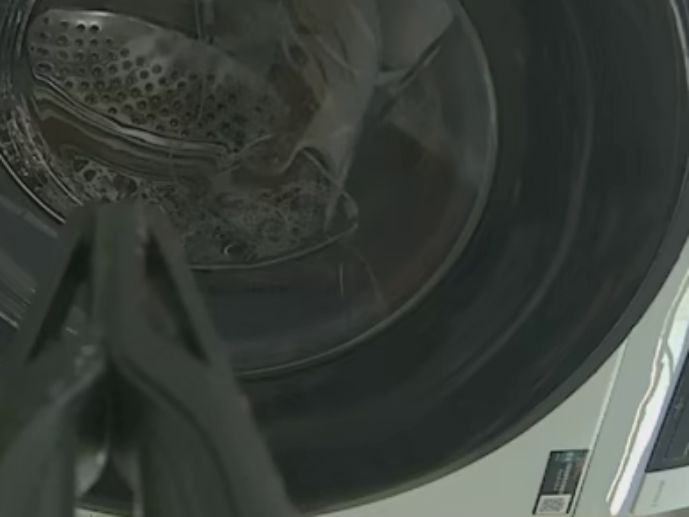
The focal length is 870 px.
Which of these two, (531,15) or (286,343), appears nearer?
(531,15)

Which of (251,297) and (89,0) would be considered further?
(251,297)

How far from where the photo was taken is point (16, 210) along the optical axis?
497 millimetres

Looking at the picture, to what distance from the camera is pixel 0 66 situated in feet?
1.462

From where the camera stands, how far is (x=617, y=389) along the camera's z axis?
61.9cm

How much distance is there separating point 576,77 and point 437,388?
0.632 ft

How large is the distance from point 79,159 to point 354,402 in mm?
217

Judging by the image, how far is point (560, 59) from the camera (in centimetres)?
41.2

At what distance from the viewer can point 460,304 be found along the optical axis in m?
0.498

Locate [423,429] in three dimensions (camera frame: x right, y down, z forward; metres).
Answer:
(0.042, 0.097, 0.534)

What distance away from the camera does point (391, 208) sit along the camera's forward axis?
49.6 cm

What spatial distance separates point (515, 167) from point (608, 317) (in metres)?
0.090

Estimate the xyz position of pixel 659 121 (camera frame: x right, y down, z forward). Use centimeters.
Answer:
(13.1, -6.0, 41.5)

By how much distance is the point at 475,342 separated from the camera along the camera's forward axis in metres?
0.505

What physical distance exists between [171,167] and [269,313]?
0.108 metres

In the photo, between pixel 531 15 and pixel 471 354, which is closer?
pixel 531 15

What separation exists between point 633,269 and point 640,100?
3.46 inches

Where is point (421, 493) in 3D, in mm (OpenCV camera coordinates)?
(48, 160, 637)

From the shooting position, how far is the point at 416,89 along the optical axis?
17.76 inches

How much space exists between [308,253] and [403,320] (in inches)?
2.60

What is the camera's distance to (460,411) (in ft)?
1.727
